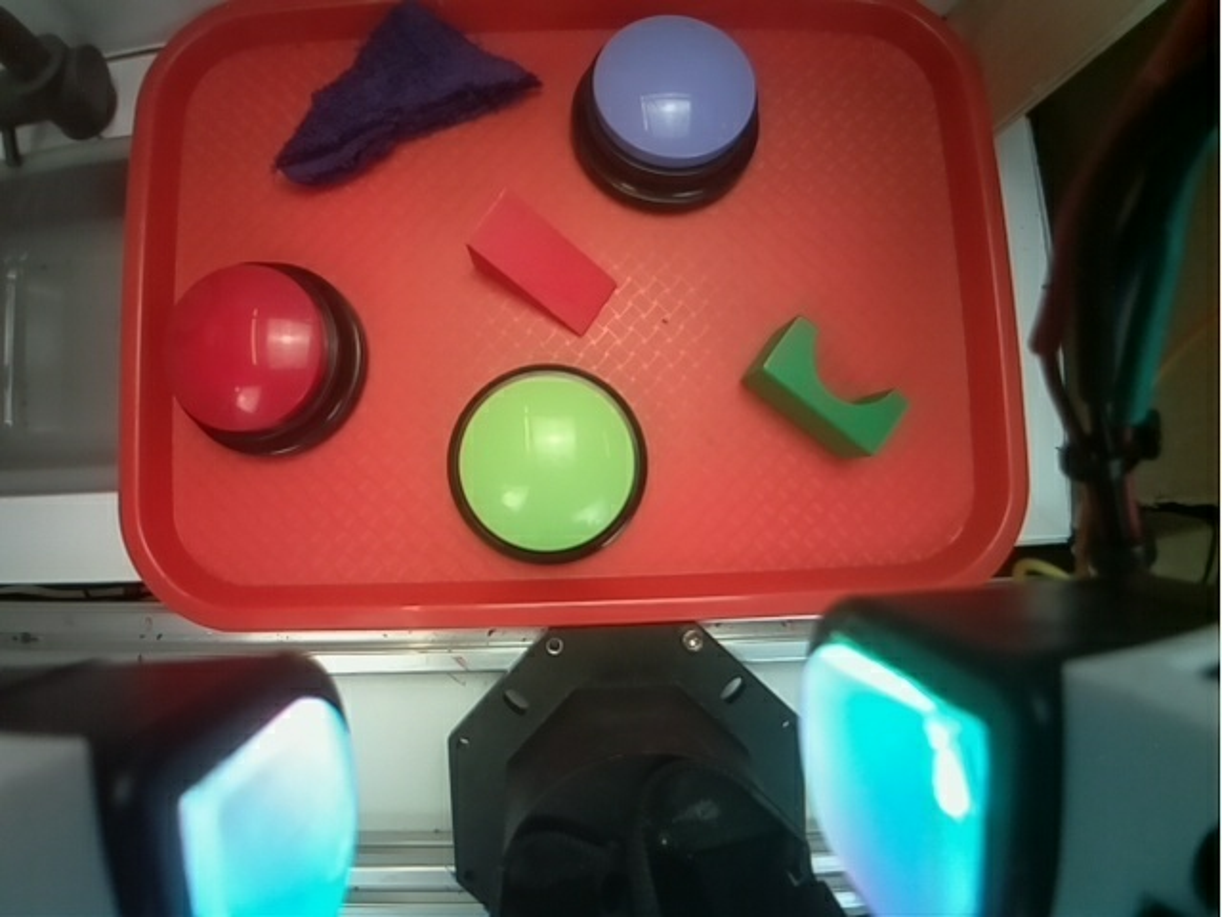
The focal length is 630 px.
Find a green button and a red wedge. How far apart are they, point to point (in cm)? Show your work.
Green button: at (548, 463), depth: about 25.3 cm
Red wedge: at (545, 260), depth: about 27.4 cm
Gap in the image plane: about 8.8 cm
Depth gap = 27.4 - 25.3 = 2.1 cm
Distance = sqrt(gap in the image plane^2 + depth gap^2) = sqrt(8.8^2 + 2.1^2) = 9.0 cm
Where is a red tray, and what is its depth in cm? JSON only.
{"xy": [957, 289], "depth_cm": 29.8}
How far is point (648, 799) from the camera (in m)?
0.198
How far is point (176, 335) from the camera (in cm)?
25.6
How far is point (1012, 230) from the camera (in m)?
0.307
